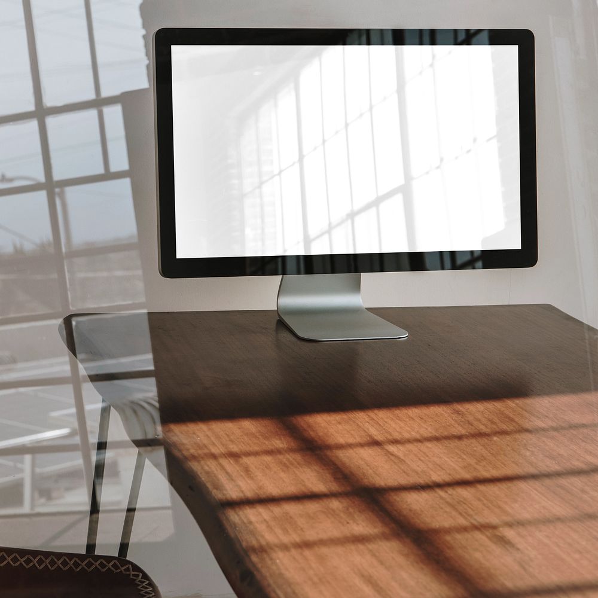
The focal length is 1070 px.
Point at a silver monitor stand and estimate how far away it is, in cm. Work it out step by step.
Position in the image: (329, 308)
Edges: (278, 292), (406, 333)
Size in the image = √((406 − 278)² + (333 − 292)²) = 134 px
Real size ≈ 23.5 cm
Distance = focal length × real size / size in the image = 1070 × 23.5 / 134 = 187.6 cm
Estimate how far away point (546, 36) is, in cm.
211.4
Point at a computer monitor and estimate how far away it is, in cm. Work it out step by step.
Position in the image: (342, 159)
Edges: (159, 168), (533, 153)
Size in the image = √((533 − 159)² + (168 − 153)²) = 374 px
Real size ≈ 62.0 cm
Distance = focal length × real size / size in the image = 1070 × 62.0 / 374 = 177.4 cm
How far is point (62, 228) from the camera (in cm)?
198.8
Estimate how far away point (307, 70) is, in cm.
176.4
